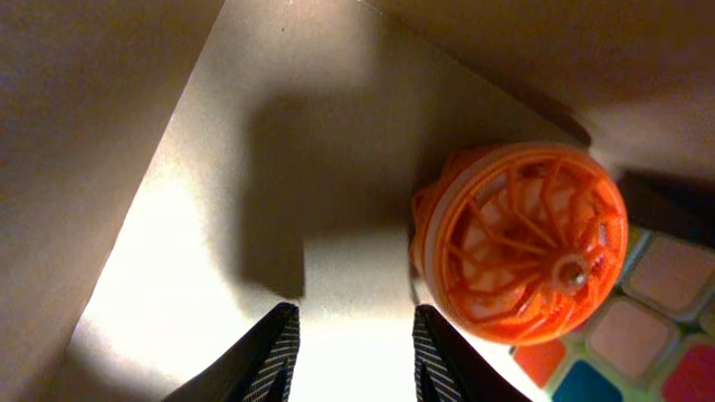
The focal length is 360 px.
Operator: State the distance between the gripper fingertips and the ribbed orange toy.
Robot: approx 4.3 centimetres
